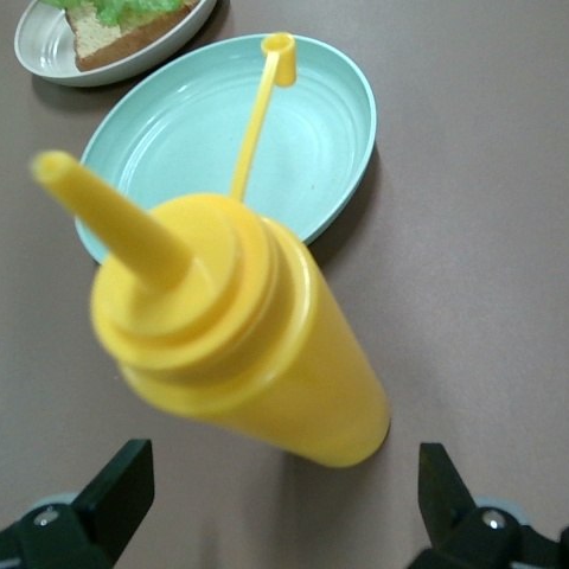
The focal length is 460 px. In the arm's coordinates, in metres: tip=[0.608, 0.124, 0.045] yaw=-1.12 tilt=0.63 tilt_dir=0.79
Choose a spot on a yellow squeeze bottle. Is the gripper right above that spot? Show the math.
Yellow squeeze bottle: pixel (218, 319)
Going straight down, the gripper lands at: (290, 453)
Gap right in the picture: about 0.016 m, after correcting for the viewing angle (in raw pixels, the point is left of the landing spot)
Gap up in the picture: about 0.011 m
Picture right, in the arm's axes = (cos(yaw), sin(yaw)) = (cos(-1.12), sin(-1.12)) = (0.436, -0.900)
Picture up, in the arm's axes = (-sin(yaw), cos(yaw)) = (0.900, 0.436)
Move = gap right * picture right + gap up * picture up = 0.016 * (0.436, -0.900) + 0.011 * (0.900, 0.436) = (0.017, -0.010) m
Target = tip + move = (0.608, 0.124) + (0.017, -0.010) = (0.625, 0.114) m
Length of the move = sqrt(0.017^2 + (-0.010)^2) = 0.01972 m
Lined up (within 0.02 m)? 0.01972 < 0.02, so yes
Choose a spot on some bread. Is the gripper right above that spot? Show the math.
Bread: pixel (102, 44)
Going straight down, the gripper lands at: (290, 453)
Gap right in the picture: about -0.176 m
Gap up in the picture: about 0.331 m
Picture right, in the arm's axes = (cos(yaw), sin(yaw)) = (cos(-1.12), sin(-1.12)) = (0.436, -0.900)
Picture up, in the arm's axes = (-sin(yaw), cos(yaw)) = (0.900, 0.436)
Move = gap right * picture right + gap up * picture up = -0.176 * (0.436, -0.900) + 0.331 * (0.900, 0.436) = (0.221, 0.303) m
Target = tip + move = (0.608, 0.124) + (0.221, 0.303) = (0.829, 0.427) m
Length of the move = sqrt(0.221^2 + 0.303^2) = 0.375 m
Lined up (within 0.02 m)? 0.375 >= 0.02, so no
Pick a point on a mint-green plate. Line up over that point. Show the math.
Mint-green plate: pixel (166, 145)
Going straight down, the gripper lands at: (290, 453)
Gap right in the picture: about -0.108 m
Gap up in the picture: about 0.216 m
Picture right, in the arm's axes = (cos(yaw), sin(yaw)) = (cos(-1.12), sin(-1.12)) = (0.436, -0.900)
Picture up, in the arm's axes = (-sin(yaw), cos(yaw)) = (0.900, 0.436)
Move = gap right * picture right + gap up * picture up = -0.108 * (0.436, -0.900) + 0.216 * (0.900, 0.436) = (0.147, 0.191) m
Target = tip + move = (0.608, 0.124) + (0.147, 0.191) = (0.755, 0.315) m
Length of the move = sqrt(0.147^2 + 0.191^2) = 0.241 m
Lined up already (within 0.02 m)? 0.241 >= 0.02, so no
